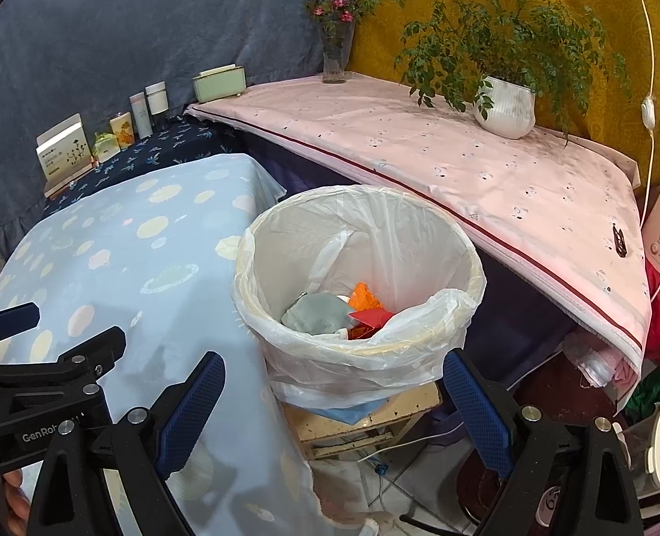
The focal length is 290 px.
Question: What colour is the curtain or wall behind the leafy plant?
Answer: Mustard yellow

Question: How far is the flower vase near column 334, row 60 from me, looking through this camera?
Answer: The flower vase near column 334, row 60 has a depth from the camera of 95.1 centimeters.

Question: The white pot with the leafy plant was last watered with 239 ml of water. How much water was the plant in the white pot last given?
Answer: 239 ml

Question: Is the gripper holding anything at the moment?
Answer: No, nothing

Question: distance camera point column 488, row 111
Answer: Along the camera's viewing axis, point column 488, row 111 is 51.0 centimeters out.

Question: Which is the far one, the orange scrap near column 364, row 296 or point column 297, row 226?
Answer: For the orange scrap near column 364, row 296 versus point column 297, row 226, the deeper object is the orange scrap near column 364, row 296.

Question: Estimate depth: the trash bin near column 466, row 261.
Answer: Relative to the camera, the trash bin near column 466, row 261 sits at a depth of 27.7 centimeters.

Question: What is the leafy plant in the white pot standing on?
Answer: A cloth-covered surface

